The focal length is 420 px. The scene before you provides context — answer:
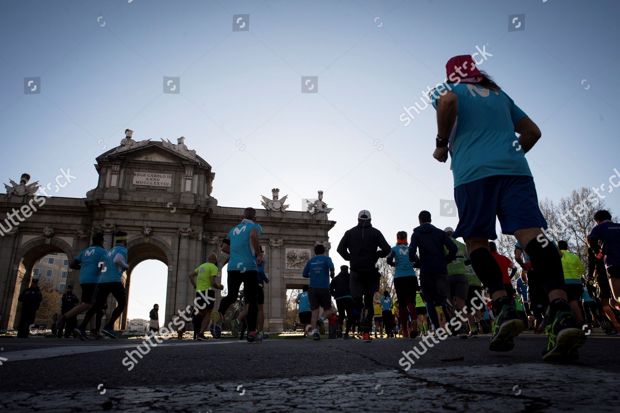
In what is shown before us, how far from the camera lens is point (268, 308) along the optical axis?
1216 inches

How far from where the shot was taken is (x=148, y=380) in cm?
200

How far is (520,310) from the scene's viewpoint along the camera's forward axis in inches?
543

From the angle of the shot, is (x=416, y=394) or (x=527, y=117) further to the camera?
(x=527, y=117)

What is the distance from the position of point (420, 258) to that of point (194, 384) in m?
6.10

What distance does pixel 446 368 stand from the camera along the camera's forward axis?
2203 millimetres

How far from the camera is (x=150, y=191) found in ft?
101

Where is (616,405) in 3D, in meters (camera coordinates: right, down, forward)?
(0.85, 0.55, 1.17)

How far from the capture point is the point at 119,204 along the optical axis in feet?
96.1

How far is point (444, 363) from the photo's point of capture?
2580mm

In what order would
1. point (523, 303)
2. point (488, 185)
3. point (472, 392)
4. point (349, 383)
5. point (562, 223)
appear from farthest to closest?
point (562, 223) → point (523, 303) → point (488, 185) → point (349, 383) → point (472, 392)

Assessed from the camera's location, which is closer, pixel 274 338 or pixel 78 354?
pixel 78 354

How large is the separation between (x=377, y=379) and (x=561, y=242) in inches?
312

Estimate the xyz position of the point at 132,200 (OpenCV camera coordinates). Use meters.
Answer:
(-12.50, -0.39, 29.55)

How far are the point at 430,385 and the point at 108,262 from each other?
28.2ft

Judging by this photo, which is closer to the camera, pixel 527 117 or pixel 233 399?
pixel 233 399

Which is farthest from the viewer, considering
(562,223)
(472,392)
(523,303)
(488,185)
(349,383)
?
(562,223)

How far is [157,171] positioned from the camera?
31.4 meters

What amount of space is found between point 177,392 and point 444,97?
109 inches

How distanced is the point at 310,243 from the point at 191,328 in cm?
1085

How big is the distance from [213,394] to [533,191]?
2.54m

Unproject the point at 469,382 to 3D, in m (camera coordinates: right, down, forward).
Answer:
(0.62, 0.69, 1.64)

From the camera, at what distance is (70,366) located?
2.61 m
